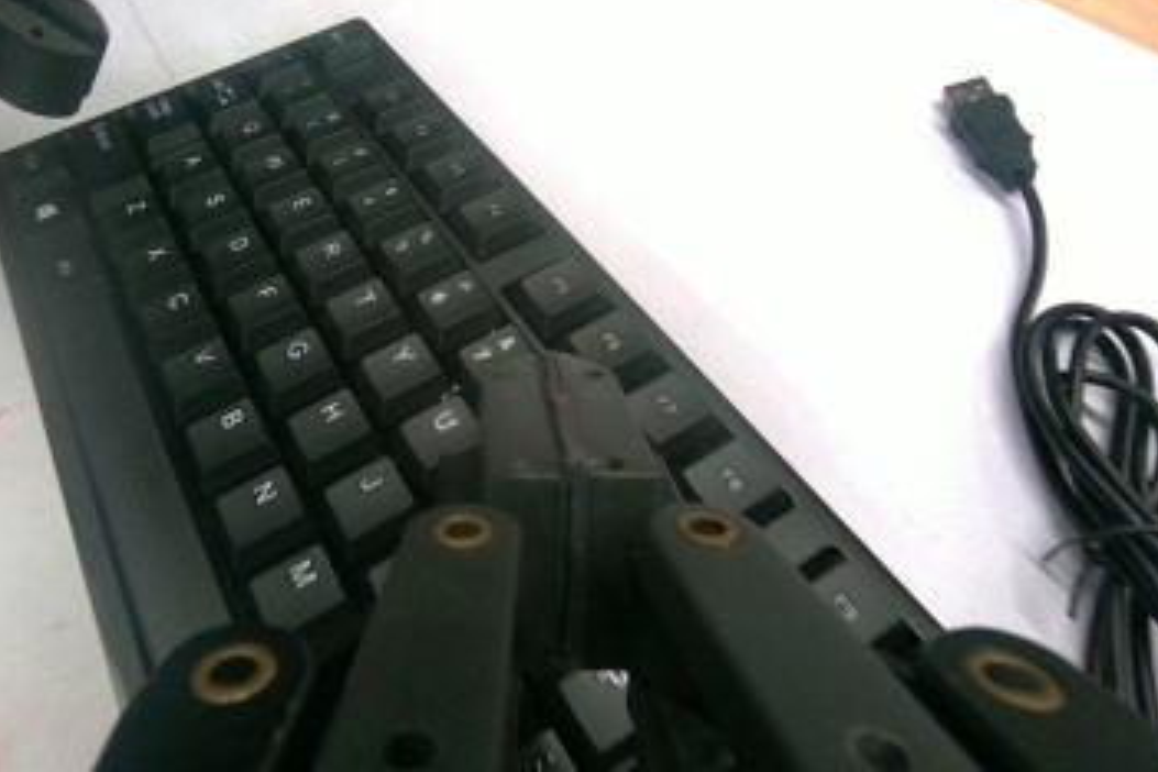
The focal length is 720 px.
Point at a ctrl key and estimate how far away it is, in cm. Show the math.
Position in the image: (295, 592)
Edges: (259, 610), (336, 571)
Size in the image = √((336 − 259)² + (610 − 571)²) = 86 px
True size ≈ 1.5 cm
Depth = focal length × true size ÷ size in the image = 720 × 1.5 ÷ 86 = 12.6 cm
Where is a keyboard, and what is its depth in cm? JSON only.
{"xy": [285, 255], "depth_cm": 17.8}
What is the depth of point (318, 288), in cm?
16.8
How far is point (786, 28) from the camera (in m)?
0.258
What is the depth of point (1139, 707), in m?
0.129
